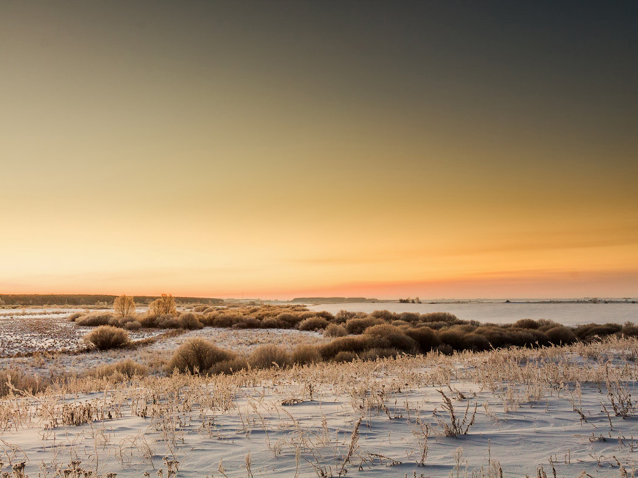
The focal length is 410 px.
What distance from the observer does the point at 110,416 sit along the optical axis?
6.09m

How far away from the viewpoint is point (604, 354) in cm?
1040

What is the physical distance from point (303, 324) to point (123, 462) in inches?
1429

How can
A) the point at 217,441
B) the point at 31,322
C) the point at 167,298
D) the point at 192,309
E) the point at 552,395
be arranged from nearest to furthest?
1. the point at 217,441
2. the point at 552,395
3. the point at 31,322
4. the point at 167,298
5. the point at 192,309

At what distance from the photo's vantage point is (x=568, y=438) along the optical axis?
4.04 meters

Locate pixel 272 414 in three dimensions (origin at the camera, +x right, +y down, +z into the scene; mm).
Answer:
(-669, 2544, 5865)

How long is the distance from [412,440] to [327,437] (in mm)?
926

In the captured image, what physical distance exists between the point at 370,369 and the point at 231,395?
443cm

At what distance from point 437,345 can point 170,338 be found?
19.1 m

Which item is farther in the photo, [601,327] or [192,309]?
[192,309]

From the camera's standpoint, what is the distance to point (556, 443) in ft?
12.8

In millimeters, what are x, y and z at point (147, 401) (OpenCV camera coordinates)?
(-2900, 2750, 6818)

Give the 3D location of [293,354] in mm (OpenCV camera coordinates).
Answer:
(-1137, 5095, 17805)

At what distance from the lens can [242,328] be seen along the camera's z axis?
130 ft

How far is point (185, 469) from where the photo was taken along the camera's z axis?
3.56 m

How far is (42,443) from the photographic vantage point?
4.73 metres

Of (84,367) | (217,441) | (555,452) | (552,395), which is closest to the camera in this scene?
(555,452)

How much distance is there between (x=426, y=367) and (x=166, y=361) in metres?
12.4

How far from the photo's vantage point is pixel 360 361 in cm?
1258

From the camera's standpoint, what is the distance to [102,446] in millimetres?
4439

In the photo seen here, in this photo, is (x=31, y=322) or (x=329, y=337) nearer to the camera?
(x=329, y=337)

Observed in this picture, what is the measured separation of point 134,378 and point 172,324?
108 feet

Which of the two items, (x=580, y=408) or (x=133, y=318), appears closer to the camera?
(x=580, y=408)
